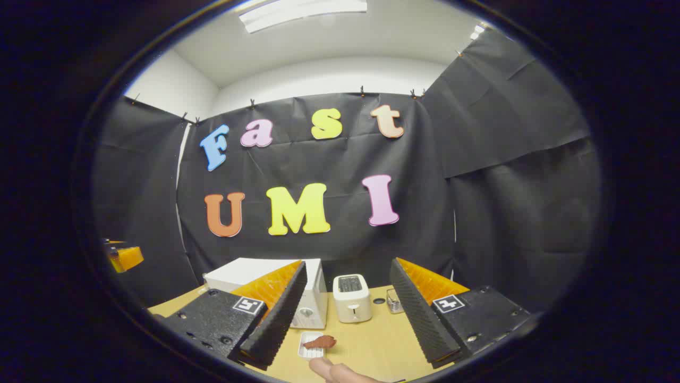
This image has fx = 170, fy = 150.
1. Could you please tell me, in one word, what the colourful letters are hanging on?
Curtain
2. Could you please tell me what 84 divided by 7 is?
84 divided by 7 is 12.
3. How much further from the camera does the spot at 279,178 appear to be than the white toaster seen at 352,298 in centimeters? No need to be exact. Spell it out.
Forty-six centimetres
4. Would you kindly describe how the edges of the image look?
Dark, with a rounded black border
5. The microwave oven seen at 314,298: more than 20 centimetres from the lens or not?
Yes
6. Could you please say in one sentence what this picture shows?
A fisheye view shows two black and orange gripper jaws over a wooden table with a white toaster, a larger white appliance and a person's hand near a reddish-brown item, in front of black fabric with colourful letters spelling "Fast UMI".
